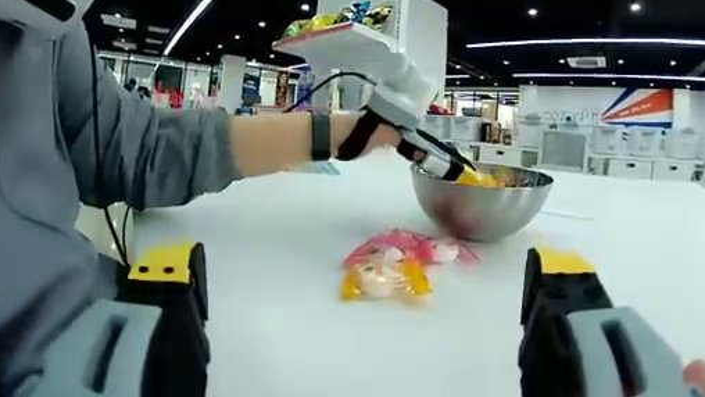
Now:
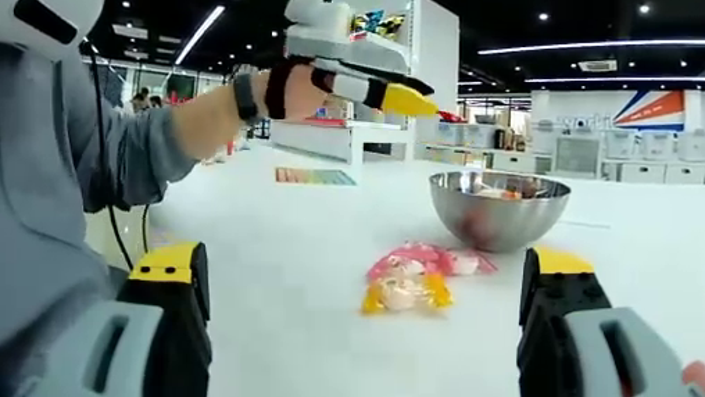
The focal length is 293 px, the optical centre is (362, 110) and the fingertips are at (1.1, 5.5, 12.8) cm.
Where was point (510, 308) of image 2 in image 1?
[491, 298]
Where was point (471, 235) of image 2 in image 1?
[452, 223]
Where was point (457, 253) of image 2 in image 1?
[437, 241]
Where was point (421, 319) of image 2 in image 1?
[401, 307]
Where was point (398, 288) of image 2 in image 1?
[375, 274]
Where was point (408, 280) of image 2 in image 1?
[386, 266]
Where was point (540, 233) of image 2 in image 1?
[523, 223]
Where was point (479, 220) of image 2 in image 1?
[460, 208]
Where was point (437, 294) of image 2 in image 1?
[414, 282]
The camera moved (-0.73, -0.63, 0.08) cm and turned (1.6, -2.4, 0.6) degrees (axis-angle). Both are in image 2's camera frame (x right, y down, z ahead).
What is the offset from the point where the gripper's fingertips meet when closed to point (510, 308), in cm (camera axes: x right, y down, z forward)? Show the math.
Same point in image 1: (491, 298)
Lens distortion: too large to triangulate
Depth: about 19.2 cm
Right of the camera: about 13.2 cm
Down from the camera: about 17.8 cm
Offset = (right, down, depth) - fingertips = (13.2, 17.8, 19.2) - (1.1, 5.5, 12.8) = (12.1, 12.3, 6.4) cm
Would closing now pinch that exact spot? no
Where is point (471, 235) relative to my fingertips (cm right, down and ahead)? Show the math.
Same point in image 1: (452, 223)
Lens distortion: too large to triangulate
Depth: about 30.5 cm
Right of the camera: about 12.8 cm
Down from the camera: about 14.7 cm
Offset = (right, down, depth) - fingertips = (12.8, 14.7, 30.5) - (1.1, 5.5, 12.8) = (11.7, 9.2, 17.7) cm
Would closing now pinch that exact spot? no
